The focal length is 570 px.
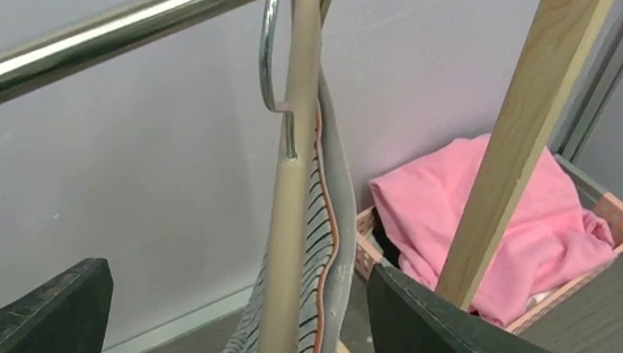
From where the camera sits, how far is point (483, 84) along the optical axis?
70.4 centimetres

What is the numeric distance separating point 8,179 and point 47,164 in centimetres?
3.3

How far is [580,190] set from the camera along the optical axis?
0.76 m

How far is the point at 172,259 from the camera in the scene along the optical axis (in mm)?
614

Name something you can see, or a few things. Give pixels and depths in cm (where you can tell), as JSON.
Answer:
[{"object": "wooden hanger", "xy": [286, 269]}, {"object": "steel rail", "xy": [83, 26], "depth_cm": 11.9}]

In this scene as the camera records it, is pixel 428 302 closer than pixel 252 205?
Yes

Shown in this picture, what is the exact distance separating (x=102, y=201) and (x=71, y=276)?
41.5cm

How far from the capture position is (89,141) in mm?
461

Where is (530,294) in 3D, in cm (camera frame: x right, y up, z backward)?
(23.4, -12.8, -63.5)

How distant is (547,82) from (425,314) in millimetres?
193

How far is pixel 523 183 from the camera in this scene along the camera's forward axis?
12.32 inches

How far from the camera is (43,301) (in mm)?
102

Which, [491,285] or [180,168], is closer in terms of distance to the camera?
[180,168]

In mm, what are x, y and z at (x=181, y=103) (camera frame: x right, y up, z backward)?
(-114, 64, -487)

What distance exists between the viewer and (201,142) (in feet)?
1.73

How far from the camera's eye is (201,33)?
0.45 meters

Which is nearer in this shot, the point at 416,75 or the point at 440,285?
the point at 440,285

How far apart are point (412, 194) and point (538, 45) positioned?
1.418 ft
